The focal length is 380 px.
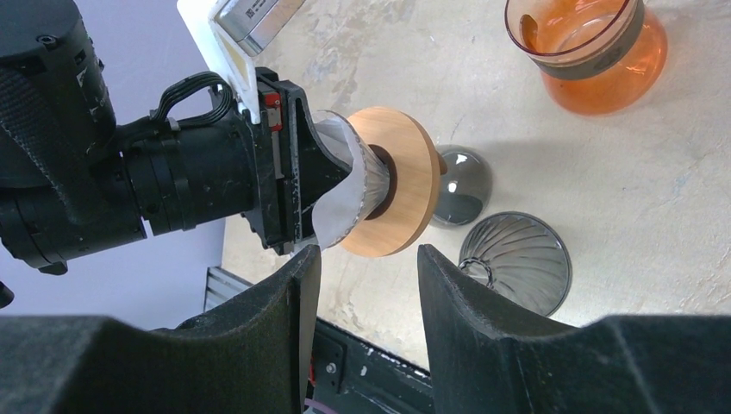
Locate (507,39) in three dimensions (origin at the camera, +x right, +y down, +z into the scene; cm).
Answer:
(13.5, -17.5, 37.4)

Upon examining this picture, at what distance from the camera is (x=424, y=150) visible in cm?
26.6

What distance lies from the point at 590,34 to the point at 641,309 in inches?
8.46

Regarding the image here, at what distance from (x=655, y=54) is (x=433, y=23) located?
23.0 centimetres

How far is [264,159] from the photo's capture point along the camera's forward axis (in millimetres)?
196

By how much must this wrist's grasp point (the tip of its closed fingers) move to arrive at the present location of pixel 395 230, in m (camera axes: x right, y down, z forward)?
(0.019, -0.002, 0.131)

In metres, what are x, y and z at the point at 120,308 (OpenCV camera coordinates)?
(-0.438, 0.165, 0.643)

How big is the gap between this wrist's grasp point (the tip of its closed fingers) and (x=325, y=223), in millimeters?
96

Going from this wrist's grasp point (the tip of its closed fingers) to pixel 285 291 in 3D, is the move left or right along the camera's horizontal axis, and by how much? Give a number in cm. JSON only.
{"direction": "left", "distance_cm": 2.0}

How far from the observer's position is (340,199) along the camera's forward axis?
24.0 centimetres

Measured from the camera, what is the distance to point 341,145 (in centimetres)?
23.7

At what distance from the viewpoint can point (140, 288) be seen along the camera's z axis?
0.66 metres

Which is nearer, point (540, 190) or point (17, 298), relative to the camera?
point (540, 190)

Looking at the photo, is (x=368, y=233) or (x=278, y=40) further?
(x=278, y=40)

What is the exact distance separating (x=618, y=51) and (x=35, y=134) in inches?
12.06

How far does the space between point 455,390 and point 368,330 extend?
1.364 feet

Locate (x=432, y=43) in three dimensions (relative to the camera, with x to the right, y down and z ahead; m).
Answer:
(0.069, -0.196, 0.430)

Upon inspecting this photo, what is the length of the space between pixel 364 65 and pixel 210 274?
512 mm

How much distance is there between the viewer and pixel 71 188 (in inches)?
6.13

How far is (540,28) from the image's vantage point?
25.0 cm

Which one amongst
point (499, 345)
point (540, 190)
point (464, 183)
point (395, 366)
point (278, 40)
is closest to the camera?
point (499, 345)

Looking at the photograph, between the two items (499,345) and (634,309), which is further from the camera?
(634,309)

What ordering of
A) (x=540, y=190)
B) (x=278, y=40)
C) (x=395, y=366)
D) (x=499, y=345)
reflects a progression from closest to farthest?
(x=499, y=345)
(x=540, y=190)
(x=395, y=366)
(x=278, y=40)

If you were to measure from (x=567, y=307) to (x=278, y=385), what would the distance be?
321 mm

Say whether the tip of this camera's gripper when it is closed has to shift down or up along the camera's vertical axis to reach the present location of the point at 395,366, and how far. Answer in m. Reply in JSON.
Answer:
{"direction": "down", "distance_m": 0.170}

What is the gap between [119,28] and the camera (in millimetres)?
577

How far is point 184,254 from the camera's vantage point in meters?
0.71
